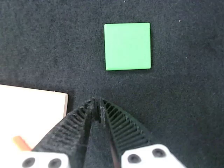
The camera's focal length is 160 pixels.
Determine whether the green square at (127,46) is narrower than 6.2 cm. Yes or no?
yes

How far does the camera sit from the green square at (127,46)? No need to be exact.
I'd estimate 12 cm.

